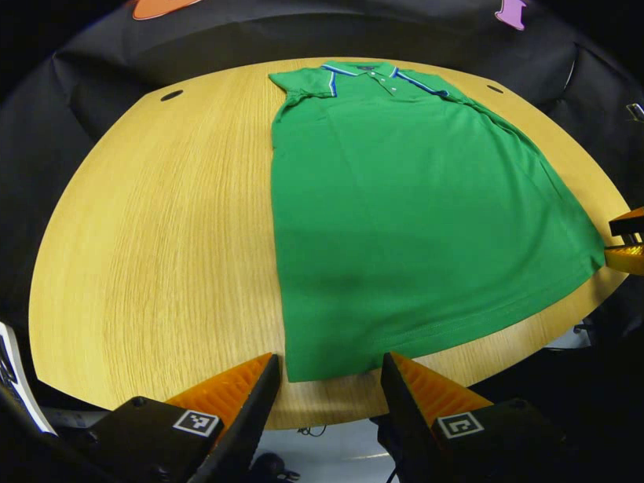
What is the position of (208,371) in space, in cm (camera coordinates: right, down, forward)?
(-7.7, 9.6, 13.3)

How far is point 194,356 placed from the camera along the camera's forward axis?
0.138 meters

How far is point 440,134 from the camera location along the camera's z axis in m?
0.254

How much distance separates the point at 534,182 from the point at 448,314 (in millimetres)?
226

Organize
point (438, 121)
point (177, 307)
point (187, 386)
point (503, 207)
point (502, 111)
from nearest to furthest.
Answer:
point (187, 386), point (177, 307), point (503, 207), point (438, 121), point (502, 111)

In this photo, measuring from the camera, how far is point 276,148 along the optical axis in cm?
23.9

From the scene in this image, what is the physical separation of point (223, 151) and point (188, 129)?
112 mm

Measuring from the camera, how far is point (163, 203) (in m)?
0.209

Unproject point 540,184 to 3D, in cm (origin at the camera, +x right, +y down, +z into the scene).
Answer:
(26.0, -8.7, 20.9)

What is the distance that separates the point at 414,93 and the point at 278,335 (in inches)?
16.90

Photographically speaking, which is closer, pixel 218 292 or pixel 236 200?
pixel 218 292

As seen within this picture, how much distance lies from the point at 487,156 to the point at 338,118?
18.3 cm

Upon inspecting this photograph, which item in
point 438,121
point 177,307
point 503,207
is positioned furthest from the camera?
point 438,121

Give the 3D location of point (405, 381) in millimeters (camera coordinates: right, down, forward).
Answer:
(39, 76, 98)

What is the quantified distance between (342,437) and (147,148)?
1.132 meters

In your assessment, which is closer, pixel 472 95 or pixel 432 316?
pixel 432 316

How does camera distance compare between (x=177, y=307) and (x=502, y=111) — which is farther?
(x=502, y=111)

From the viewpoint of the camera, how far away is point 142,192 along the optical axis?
0.220 m

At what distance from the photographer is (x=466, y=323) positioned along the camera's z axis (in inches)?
5.61

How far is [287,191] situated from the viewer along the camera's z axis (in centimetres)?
20.6

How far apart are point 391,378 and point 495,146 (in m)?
0.323

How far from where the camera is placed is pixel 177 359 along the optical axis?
0.447 feet

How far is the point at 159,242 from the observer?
0.609 feet
